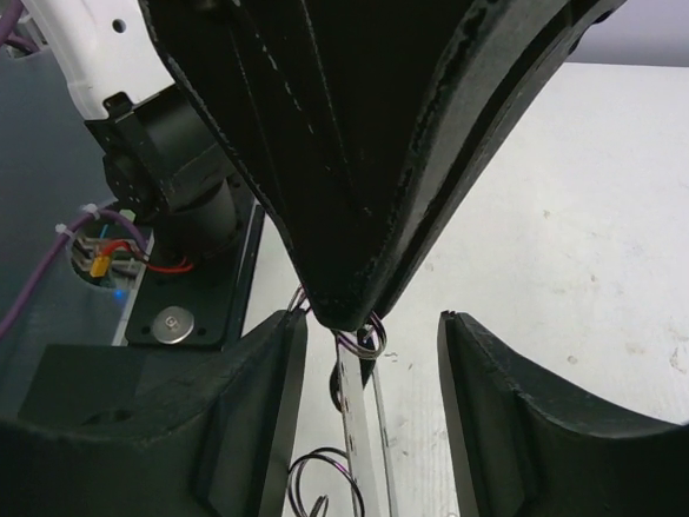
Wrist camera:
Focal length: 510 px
From where the picture was taken, the spot at pixel <156, 277> is about 40 cm away.
The spot at pixel <287, 167> lies at roughly 10 cm from the camera.
In camera coordinates, the spot at pixel <336, 216> has a depth of 10 cm.
